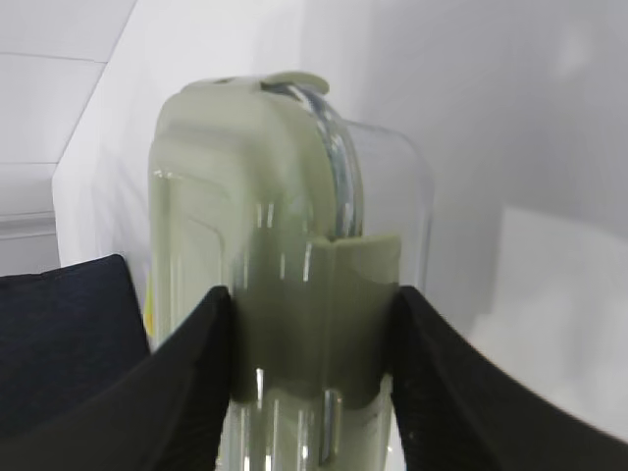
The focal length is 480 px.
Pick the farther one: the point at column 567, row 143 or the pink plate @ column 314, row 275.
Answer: not in view
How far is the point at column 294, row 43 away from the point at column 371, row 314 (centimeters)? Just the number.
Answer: 18.1
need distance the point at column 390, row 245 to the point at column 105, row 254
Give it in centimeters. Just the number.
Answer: 61.9
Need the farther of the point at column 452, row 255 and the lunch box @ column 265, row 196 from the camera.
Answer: point at column 452, row 255
